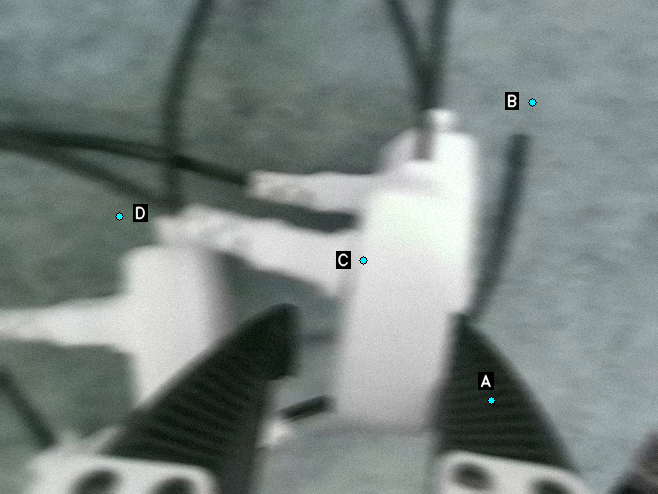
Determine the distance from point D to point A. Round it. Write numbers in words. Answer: eleven centimetres
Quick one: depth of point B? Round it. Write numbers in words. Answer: sixteen centimetres
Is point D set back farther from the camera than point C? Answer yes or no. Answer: yes
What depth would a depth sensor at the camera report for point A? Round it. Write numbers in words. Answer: nine centimetres
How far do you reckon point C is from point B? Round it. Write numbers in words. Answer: nine centimetres
